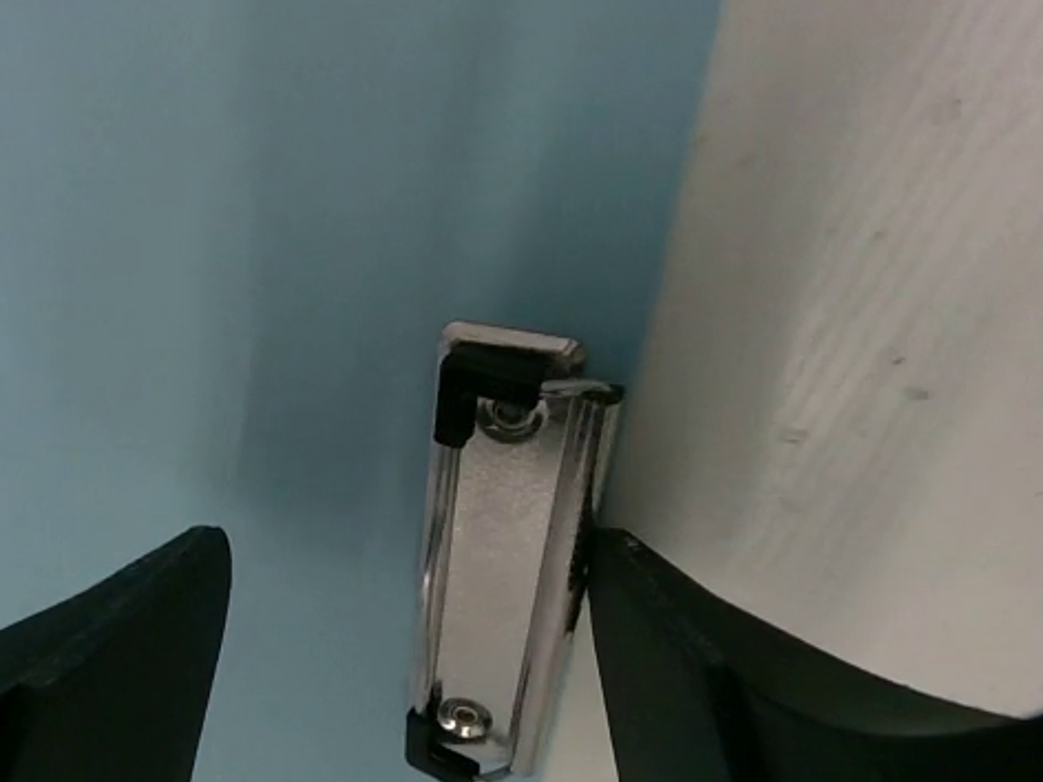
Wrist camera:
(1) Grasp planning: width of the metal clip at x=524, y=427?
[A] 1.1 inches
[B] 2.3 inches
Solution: [A]
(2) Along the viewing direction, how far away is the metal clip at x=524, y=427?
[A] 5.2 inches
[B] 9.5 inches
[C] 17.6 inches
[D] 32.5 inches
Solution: [A]
